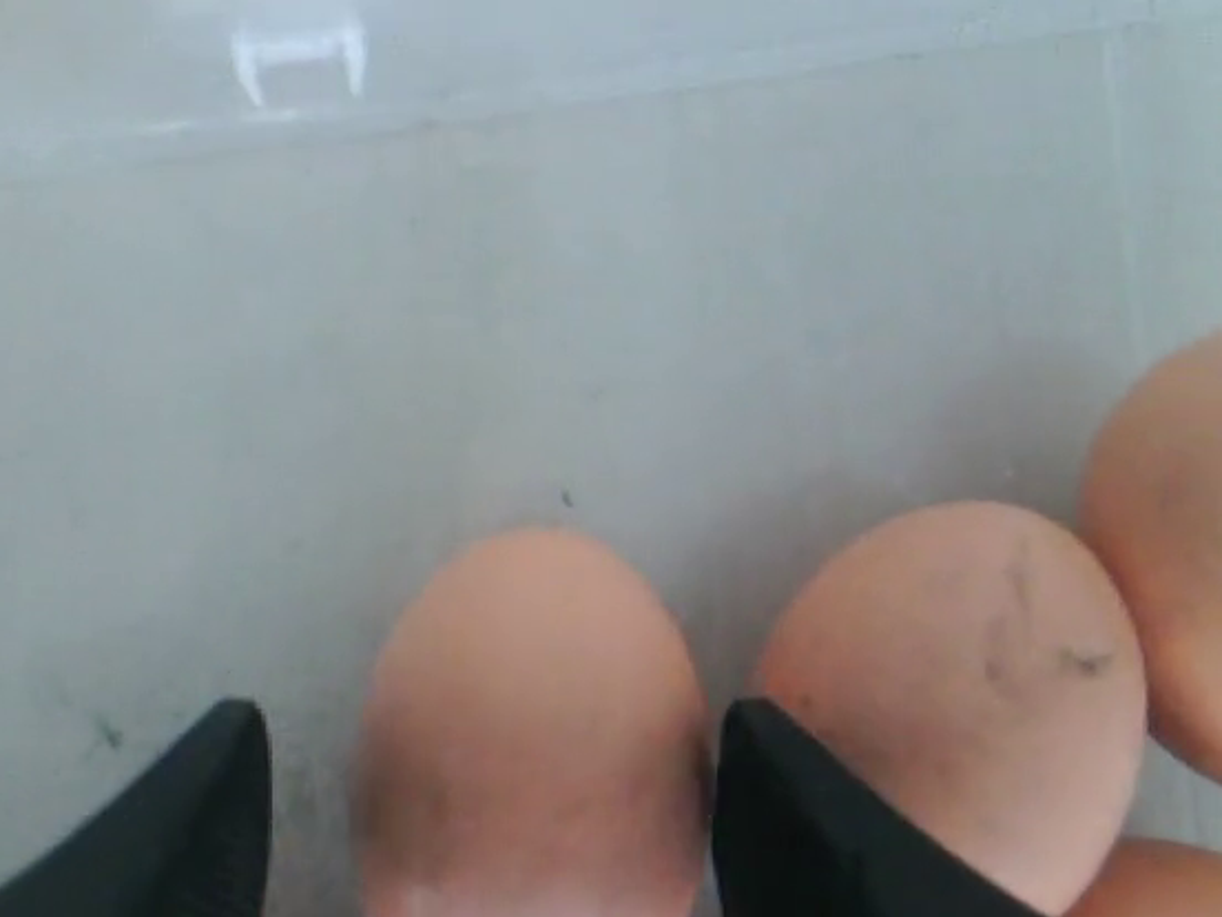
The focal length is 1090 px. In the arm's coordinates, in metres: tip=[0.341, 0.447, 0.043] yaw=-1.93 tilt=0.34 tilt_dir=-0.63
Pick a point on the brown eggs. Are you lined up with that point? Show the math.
Brown eggs: at (534, 776)
Spot straight below the gripper: (505, 777)
Gap right in the picture ≈ 0.002 m
Gap up in the picture ≈ 0.004 m
Picture right, in the arm's axes = (cos(yaw), sin(yaw)) = (cos(-1.93), sin(-1.93)) = (-0.352, -0.936)
Picture up, in the arm's axes = (-sin(yaw), cos(yaw)) = (0.936, -0.352)
Move = gap right · picture right + gap up · picture up = 0.002 · (-0.352, -0.936) + 0.004 · (0.936, -0.352) = (0.003, -0.003) m
Goal = tip + move = (0.341, 0.447) + (0.003, -0.003) = (0.344, 0.444) m
Length of the move = √(0.003² + (-0.003)²) = 0.004 m
Lined up (within 0.02 m)? 0.004 < 0.02, so yes
